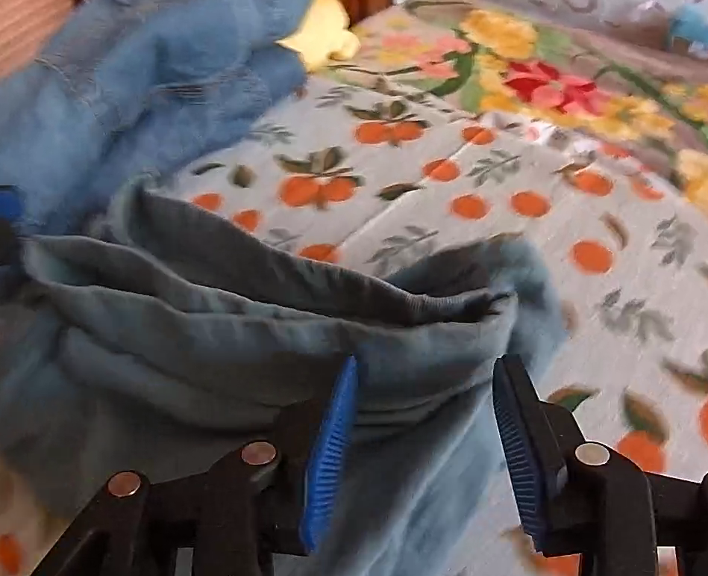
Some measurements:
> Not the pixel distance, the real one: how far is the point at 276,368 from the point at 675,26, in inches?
71.8 inches
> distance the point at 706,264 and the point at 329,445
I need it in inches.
8.0 inches
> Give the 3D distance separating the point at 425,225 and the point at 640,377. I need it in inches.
4.8 inches
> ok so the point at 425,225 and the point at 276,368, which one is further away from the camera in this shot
the point at 425,225
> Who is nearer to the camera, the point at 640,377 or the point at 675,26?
the point at 640,377
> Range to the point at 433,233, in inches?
8.5 inches
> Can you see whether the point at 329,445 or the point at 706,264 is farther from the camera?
the point at 706,264
